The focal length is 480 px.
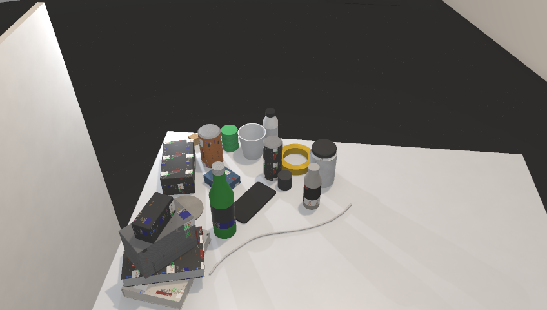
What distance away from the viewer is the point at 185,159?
137.1cm

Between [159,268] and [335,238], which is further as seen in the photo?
[335,238]

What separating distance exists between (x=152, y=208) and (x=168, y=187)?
0.299m

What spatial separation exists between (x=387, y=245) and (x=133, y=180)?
1.620 meters

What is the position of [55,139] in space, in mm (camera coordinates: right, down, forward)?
(-645, -45, 1421)

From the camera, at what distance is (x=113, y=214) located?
6.193 feet

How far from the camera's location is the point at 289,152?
1.474 m

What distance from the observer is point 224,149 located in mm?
1493

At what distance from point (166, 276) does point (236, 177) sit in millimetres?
369

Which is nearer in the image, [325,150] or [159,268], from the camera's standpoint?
[159,268]

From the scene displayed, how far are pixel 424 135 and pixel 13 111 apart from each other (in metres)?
2.152

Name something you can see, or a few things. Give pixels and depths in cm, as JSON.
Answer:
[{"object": "jar", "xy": [325, 160], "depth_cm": 129.8}, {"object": "bottle", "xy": [271, 123], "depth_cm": 144.2}, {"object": "box", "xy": [165, 244], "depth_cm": 106.2}]

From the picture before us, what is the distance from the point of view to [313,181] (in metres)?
1.247

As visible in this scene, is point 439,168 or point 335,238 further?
point 439,168

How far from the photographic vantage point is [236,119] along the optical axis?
286.2cm

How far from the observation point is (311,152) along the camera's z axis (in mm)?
1321

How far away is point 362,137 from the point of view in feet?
8.969

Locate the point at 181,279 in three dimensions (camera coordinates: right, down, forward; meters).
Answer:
(-0.213, 0.289, 1.112)
